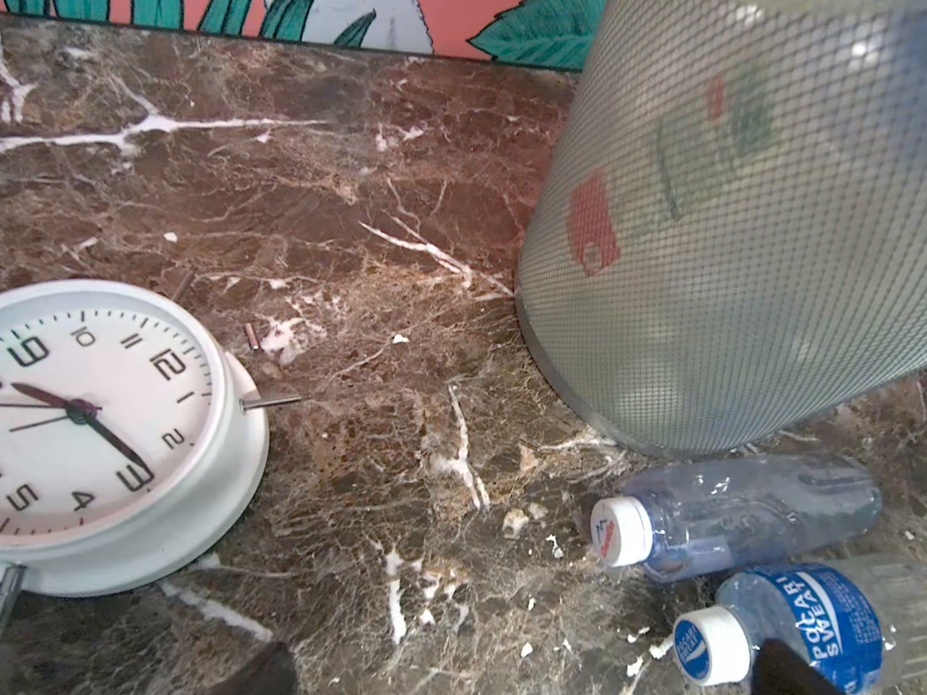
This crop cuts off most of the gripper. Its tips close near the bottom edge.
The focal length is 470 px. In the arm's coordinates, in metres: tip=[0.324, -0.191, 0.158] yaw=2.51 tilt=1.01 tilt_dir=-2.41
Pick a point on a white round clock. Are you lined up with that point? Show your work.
White round clock: at (68, 449)
Spot straight below the gripper: (415, 676)
Offset right in the picture ~ -0.139 m
Offset up in the picture ~ 0.068 m
Picture right, in the arm's axes = (cos(yaw), sin(yaw)) = (cos(2.51), sin(2.51)) = (-0.807, 0.590)
Picture up, in the arm's axes = (-sin(yaw), cos(yaw)) = (-0.590, -0.807)
Move = offset right * picture right + offset up * picture up = -0.139 * (-0.807, 0.590) + 0.068 * (-0.590, -0.807) = (0.072, -0.137) m
Goal = tip + move = (0.324, -0.191) + (0.072, -0.137) = (0.396, -0.328) m
Distance to move = sqrt(0.072**2 + (-0.137)**2) = 0.155 m
Lined up (within 0.02 m)? 0.155 >= 0.02, so no
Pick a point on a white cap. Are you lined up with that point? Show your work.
White cap: at (710, 642)
Spot straight below the gripper: (415, 676)
Offset right in the picture ~ 0.128 m
Offset up in the picture ~ 0.010 m
Picture right, in the arm's axes = (cos(yaw), sin(yaw)) = (cos(2.51), sin(2.51)) = (-0.807, 0.590)
Picture up, in the arm's axes = (-sin(yaw), cos(yaw)) = (-0.590, -0.807)
Move = offset right * picture right + offset up * picture up = 0.128 * (-0.807, 0.590) + 0.010 * (-0.590, -0.807) = (-0.109, 0.067) m
Goal = tip + move = (0.324, -0.191) + (-0.109, 0.067) = (0.215, -0.124) m
Distance to move = sqrt((-0.109)**2 + 0.067**2) = 0.128 m
Lined up (within 0.02 m)? 0.128 >= 0.02, so no
